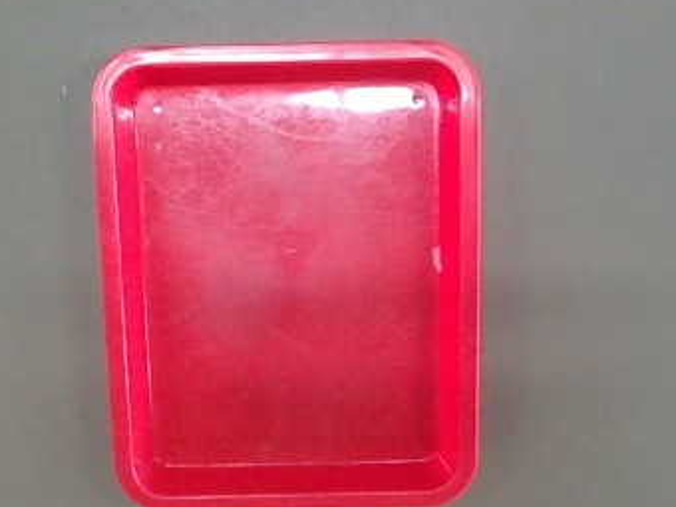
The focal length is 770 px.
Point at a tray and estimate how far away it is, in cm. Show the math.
Pixel: (287, 277)
Endpoints: (103, 280), (478, 273)
Span in the image = sqrt((478 - 103)^2 + (280 - 273)^2) = 375 px
Physical span ≈ 26.6 cm
Depth = focal length * physical span / span in the image = 770 * 26.6 / 375 = 54.6 cm
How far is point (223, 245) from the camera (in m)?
0.566
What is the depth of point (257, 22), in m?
0.547
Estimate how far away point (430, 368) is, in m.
0.578
